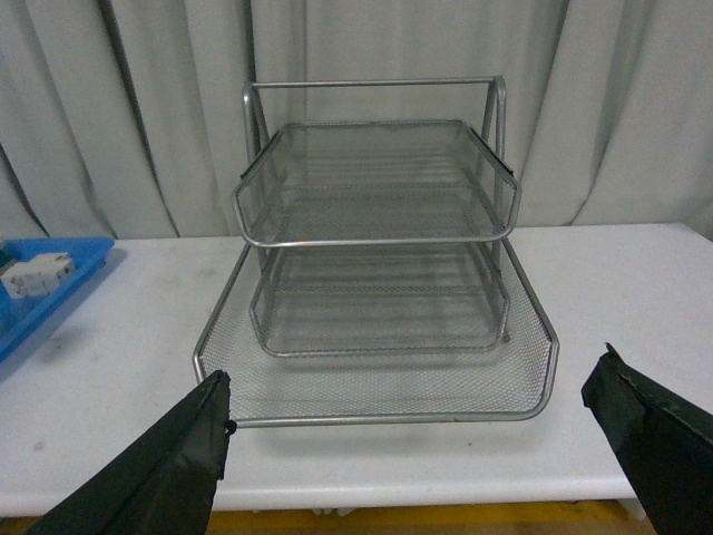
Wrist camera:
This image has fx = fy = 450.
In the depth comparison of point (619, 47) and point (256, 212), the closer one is point (256, 212).
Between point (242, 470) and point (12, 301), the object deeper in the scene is point (12, 301).
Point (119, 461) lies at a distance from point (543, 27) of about 68.6 cm.
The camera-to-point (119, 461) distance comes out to 7.1 cm.
